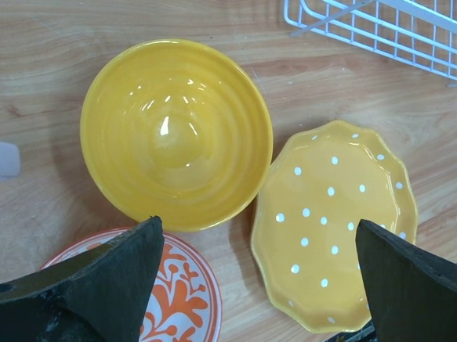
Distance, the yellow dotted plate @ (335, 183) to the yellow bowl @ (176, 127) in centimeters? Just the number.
16.0

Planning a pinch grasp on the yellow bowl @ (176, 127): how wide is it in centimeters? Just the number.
12.4

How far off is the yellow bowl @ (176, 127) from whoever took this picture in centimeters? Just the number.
24.6

